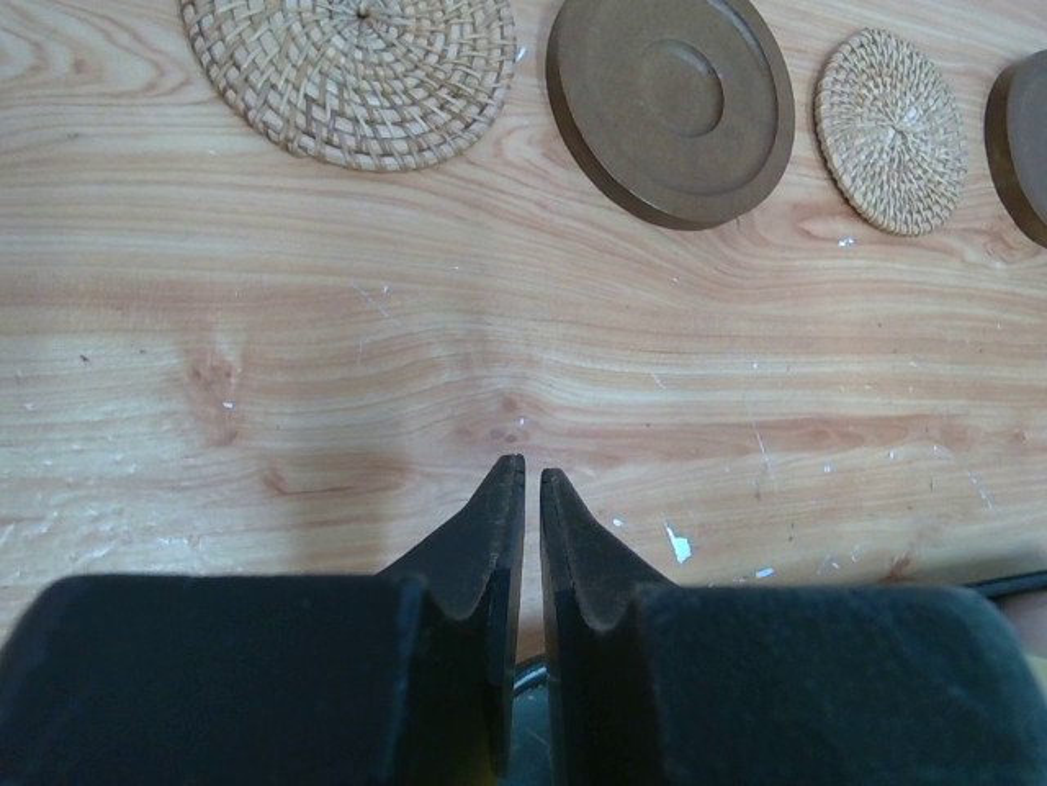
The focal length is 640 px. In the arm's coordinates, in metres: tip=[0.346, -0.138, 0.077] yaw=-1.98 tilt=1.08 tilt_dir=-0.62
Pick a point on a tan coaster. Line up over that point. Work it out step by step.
Tan coaster: pixel (377, 85)
Where the gripper would land: (457, 484)
Error right in the picture ≈ -0.036 m
Error up in the picture ≈ 0.126 m
Picture right, in the arm's axes = (cos(yaw), sin(yaw)) = (cos(-1.98), sin(-1.98)) = (-0.398, -0.917)
Picture up, in the arm's axes = (-sin(yaw), cos(yaw)) = (0.917, -0.398)
Move = error right × picture right + error up × picture up = -0.036 × (-0.398, -0.917) + 0.126 × (0.917, -0.398) = (0.130, -0.017) m
Goal = tip + move = (0.346, -0.138) + (0.130, -0.017) = (0.476, -0.155) m
Length of the move = √(0.130² + (-0.017)²) = 0.131 m
Lined up to begin with (within 0.02 m)? 0.131 ≥ 0.02, so no
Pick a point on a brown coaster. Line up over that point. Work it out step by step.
Brown coaster: pixel (671, 90)
Where the gripper would land: (457, 484)
Error right in the picture ≈ 0.076 m
Error up in the picture ≈ 0.156 m
Picture right, in the arm's axes = (cos(yaw), sin(yaw)) = (cos(-1.98), sin(-1.98)) = (-0.398, -0.917)
Picture up, in the arm's axes = (-sin(yaw), cos(yaw)) = (0.917, -0.398)
Move = error right × picture right + error up × picture up = 0.076 × (-0.398, -0.917) + 0.156 × (0.917, -0.398) = (0.113, -0.132) m
Goal = tip + move = (0.346, -0.138) + (0.113, -0.132) = (0.459, -0.270) m
Length of the move = √(0.113² + (-0.132)²) = 0.174 m
Lined up to begin with (within 0.02 m)? 0.174 ≥ 0.02, so no
